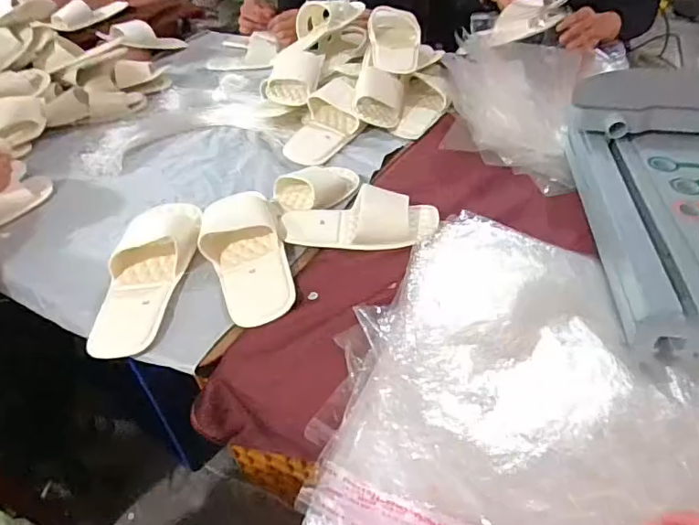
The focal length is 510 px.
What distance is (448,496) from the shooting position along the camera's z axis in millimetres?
414

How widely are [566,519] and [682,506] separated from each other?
0.10 m

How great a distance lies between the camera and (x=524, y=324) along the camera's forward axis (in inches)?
21.65

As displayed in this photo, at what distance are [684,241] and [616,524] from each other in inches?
13.90

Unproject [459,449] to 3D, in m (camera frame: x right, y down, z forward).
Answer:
(0.094, 0.160, 0.434)

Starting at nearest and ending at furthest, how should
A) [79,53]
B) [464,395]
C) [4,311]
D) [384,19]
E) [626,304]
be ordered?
1. [464,395]
2. [626,304]
3. [4,311]
4. [384,19]
5. [79,53]

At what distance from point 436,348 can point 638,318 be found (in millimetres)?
218

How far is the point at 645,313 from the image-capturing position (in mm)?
530

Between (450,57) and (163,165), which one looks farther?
(450,57)

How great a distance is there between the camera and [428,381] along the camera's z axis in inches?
19.05

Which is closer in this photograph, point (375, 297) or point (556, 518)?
point (556, 518)

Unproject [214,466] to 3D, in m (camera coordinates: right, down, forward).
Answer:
(-0.341, 0.516, 1.284)

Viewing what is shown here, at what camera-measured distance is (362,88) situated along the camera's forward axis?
1.03m

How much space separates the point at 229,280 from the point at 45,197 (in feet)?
1.64

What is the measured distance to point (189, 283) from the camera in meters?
0.73

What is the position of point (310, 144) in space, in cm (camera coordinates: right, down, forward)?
(-7.6, -22.6, 98.0)

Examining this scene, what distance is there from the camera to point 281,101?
42.22 inches

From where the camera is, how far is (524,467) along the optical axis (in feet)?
1.38

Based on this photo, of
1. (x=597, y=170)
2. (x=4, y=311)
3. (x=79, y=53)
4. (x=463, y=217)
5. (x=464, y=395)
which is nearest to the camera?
(x=464, y=395)

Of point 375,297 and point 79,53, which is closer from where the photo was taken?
point 375,297

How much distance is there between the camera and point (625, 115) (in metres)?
0.75

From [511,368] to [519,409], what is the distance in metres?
0.05

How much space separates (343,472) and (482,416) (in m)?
0.14
